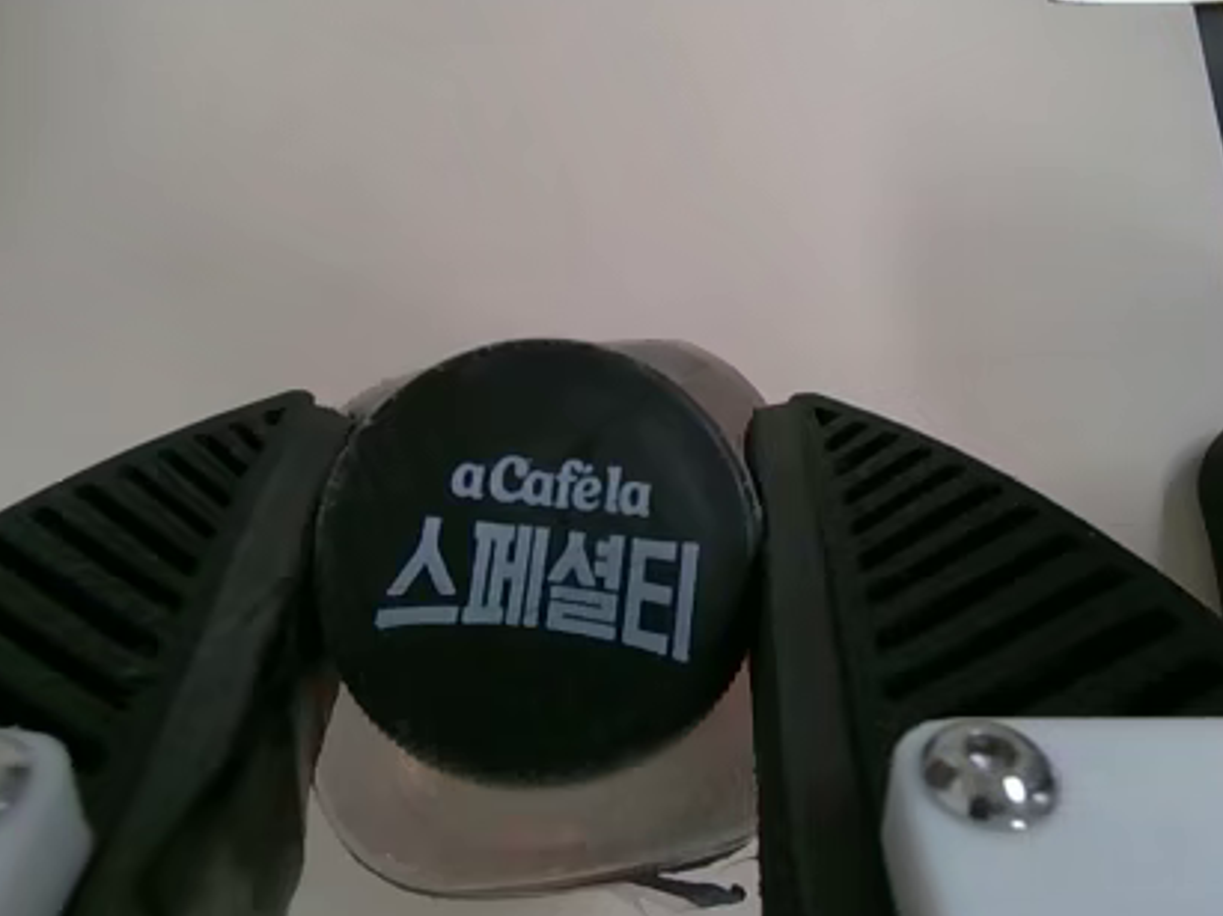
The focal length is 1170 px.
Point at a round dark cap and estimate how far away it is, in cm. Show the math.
Location: (537, 524)
Edges: (537, 343), (537, 780)
Span in the image = 780 − 343 = 437 px
Actual span ≈ 3.8 cm
Distance = focal length × actual span ÷ span in the image = 1170 × 3.8 ÷ 437 = 10.2 cm
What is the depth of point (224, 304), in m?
0.282
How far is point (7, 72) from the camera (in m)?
0.302
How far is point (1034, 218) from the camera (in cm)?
29.3
